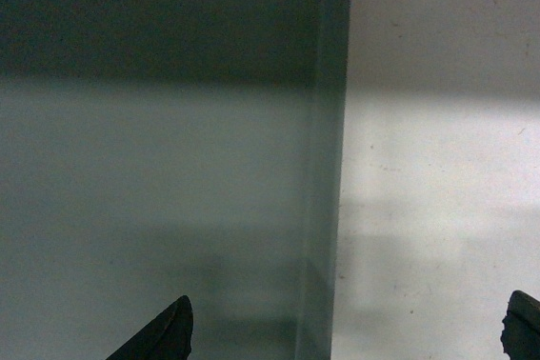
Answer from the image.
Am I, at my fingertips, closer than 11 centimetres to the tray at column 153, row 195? yep
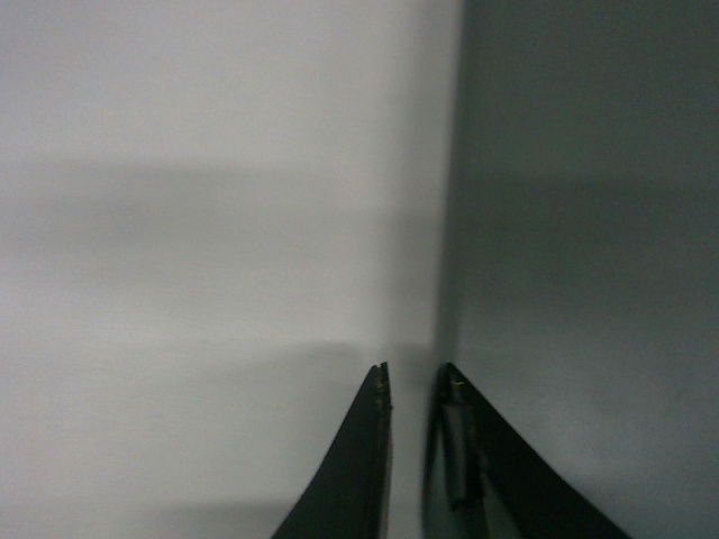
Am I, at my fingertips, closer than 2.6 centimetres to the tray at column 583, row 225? nope
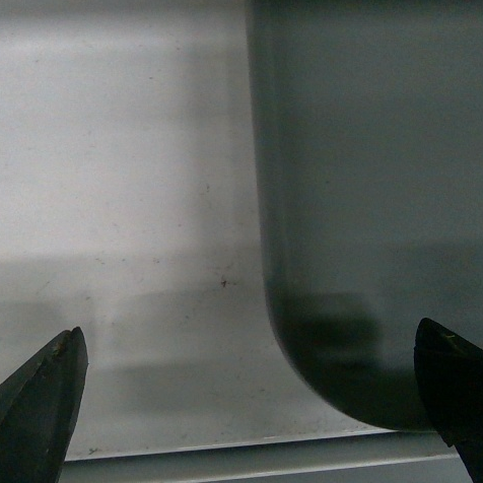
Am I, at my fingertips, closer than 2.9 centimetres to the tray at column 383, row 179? nope
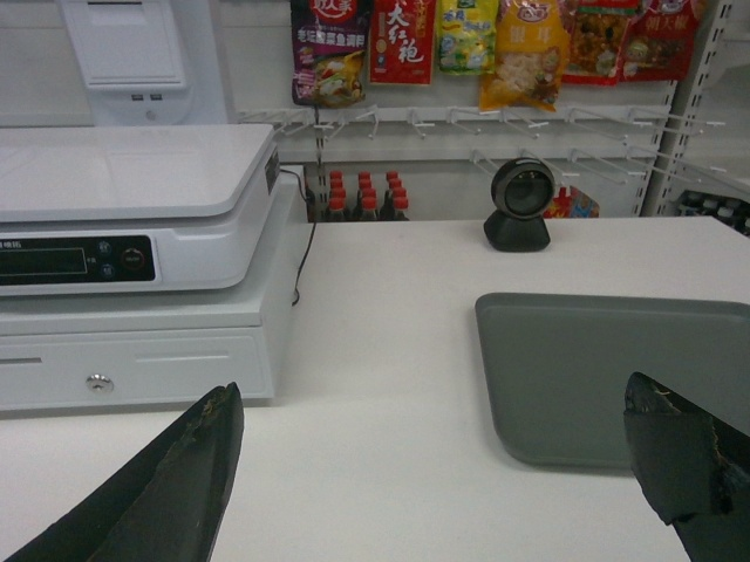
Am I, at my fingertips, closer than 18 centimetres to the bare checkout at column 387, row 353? nope
